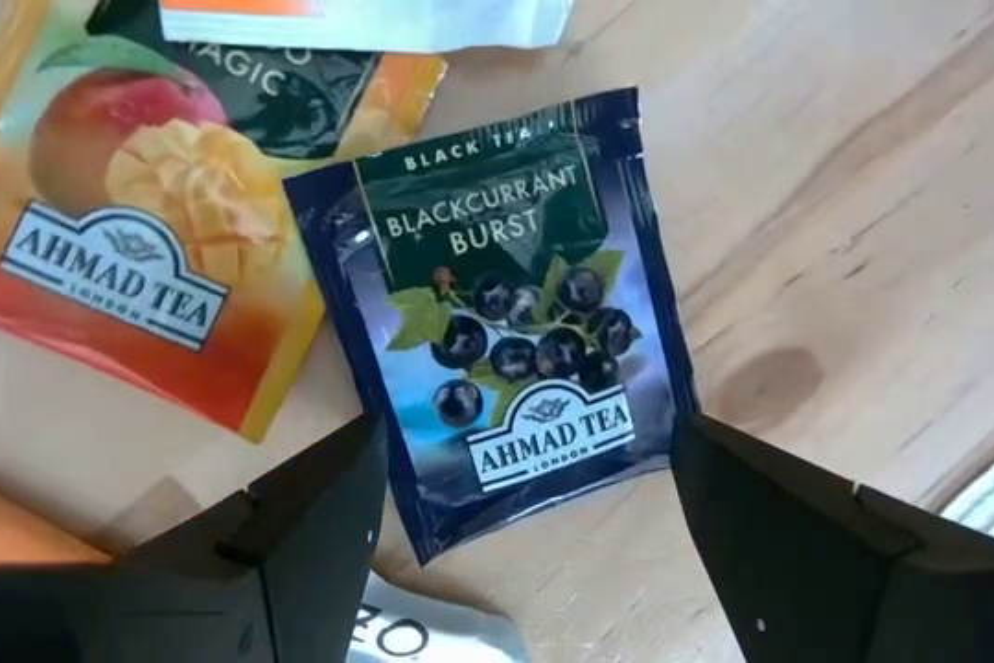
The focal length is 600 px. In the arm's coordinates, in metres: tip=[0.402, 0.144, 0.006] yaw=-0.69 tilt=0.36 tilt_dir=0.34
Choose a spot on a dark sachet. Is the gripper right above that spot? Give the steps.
Dark sachet: at (479, 231)
Going straight down, the gripper lands at: (529, 423)
Gap right in the image ≈ -0.010 m
Gap up in the image ≈ 0.037 m
Image right, in the arm's axes = (cos(yaw), sin(yaw)) = (cos(-0.69), sin(-0.69)) = (0.771, -0.637)
Image up, in the arm's axes = (-sin(yaw), cos(yaw)) = (0.637, 0.771)
Move = gap right * image right + gap up * image up = -0.010 * (0.771, -0.637) + 0.037 * (0.637, 0.771) = (0.016, 0.035) m
Goal = tip + move = (0.402, 0.144) + (0.016, 0.035) = (0.418, 0.179) m
Distance to move = sqrt(0.016^2 + 0.035^2) = 0.038 m
Lined up (within 0.02 m)? 0.038 >= 0.02, so no
